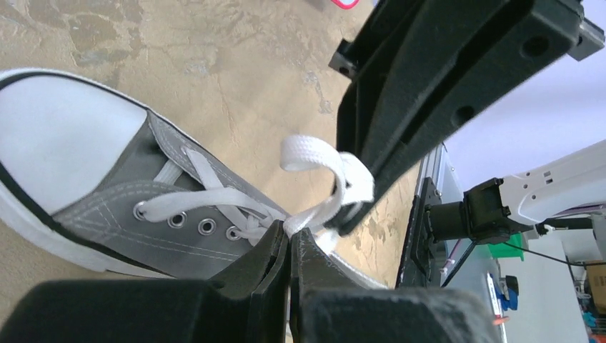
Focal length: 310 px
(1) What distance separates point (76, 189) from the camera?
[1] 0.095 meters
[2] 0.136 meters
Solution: [2]
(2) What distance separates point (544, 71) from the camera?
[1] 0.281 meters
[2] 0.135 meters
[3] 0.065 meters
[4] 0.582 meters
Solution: [4]
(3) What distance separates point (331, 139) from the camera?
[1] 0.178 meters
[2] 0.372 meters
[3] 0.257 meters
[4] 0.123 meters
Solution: [2]
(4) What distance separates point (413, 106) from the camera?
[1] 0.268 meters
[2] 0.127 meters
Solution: [2]
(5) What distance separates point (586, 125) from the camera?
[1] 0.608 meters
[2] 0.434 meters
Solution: [1]
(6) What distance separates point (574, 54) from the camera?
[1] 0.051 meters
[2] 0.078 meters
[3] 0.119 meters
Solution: [3]
